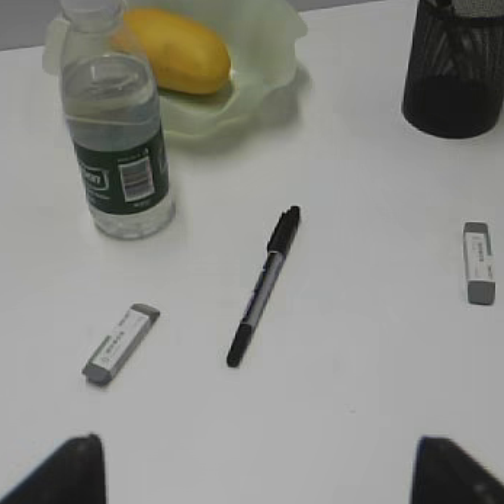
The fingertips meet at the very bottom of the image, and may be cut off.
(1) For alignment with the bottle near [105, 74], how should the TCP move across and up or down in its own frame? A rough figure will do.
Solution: 8 cm to the left; 4 cm up
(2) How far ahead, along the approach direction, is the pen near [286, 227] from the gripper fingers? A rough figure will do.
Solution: 37 cm
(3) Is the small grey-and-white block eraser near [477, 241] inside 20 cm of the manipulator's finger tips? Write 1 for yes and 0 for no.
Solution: 0
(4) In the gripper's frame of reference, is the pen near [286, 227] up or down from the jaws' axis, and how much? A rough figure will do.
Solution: 6 cm down
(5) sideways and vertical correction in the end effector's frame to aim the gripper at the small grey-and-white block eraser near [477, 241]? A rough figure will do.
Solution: 15 cm to the right; 6 cm down
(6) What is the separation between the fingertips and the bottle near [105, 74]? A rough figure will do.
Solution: 34 cm
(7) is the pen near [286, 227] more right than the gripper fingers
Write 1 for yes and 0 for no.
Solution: 1
